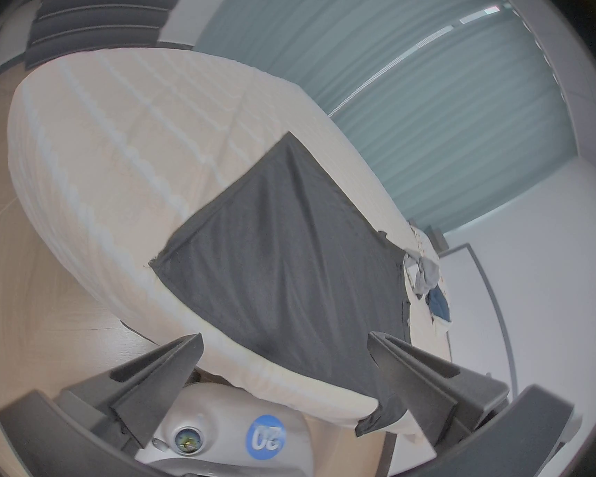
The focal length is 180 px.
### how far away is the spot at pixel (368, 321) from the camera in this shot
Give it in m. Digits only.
0.307

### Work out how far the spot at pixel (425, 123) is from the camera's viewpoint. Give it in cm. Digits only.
120.5

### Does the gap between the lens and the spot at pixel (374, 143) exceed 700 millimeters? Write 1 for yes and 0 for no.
1

